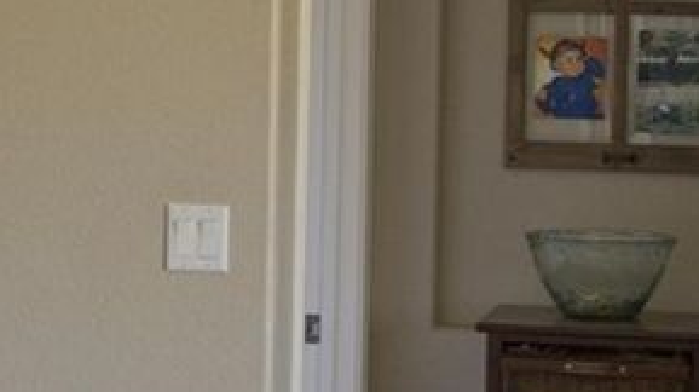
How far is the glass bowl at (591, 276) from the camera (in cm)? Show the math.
Endpoints: (527, 247), (673, 253)
Real size ≈ 31.0 cm
Size in pixels = sqrt((673 - 527)^2 + (253 - 247)^2) = 146 px
Focal length ≈ 2840 px
Depth = focal length * real size / size in pixels = 2840 * 31.0 / 146 = 603.0 cm
